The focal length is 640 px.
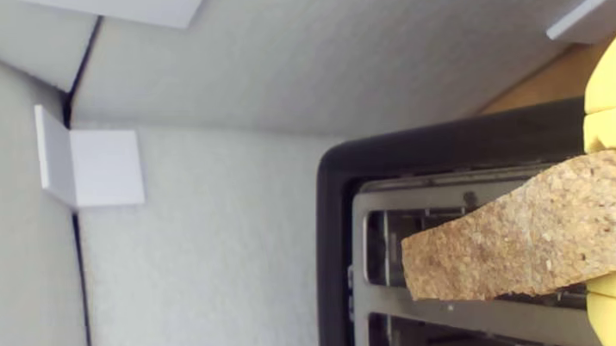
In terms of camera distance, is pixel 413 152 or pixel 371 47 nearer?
pixel 413 152

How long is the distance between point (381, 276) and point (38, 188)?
0.896 ft

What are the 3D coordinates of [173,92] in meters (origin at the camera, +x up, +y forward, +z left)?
(0.074, 0.583, 0.123)

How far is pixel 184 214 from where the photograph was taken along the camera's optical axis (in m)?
0.594

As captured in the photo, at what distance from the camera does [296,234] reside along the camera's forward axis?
64.9cm

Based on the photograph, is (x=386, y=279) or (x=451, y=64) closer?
(x=386, y=279)

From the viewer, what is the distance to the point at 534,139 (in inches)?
14.56

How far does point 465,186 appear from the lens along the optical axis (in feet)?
1.327

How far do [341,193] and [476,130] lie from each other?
133mm

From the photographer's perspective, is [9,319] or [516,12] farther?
[516,12]

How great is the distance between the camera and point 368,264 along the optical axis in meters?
0.476

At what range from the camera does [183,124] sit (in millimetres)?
633

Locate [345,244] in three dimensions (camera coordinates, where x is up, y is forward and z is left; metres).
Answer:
(-0.056, 0.503, -0.030)

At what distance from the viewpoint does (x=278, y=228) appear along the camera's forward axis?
0.642 metres

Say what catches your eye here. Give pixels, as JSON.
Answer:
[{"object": "bread", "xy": [570, 234]}]

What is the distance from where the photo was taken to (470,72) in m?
0.671

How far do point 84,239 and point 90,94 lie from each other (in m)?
0.129

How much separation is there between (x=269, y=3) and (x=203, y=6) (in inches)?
1.99
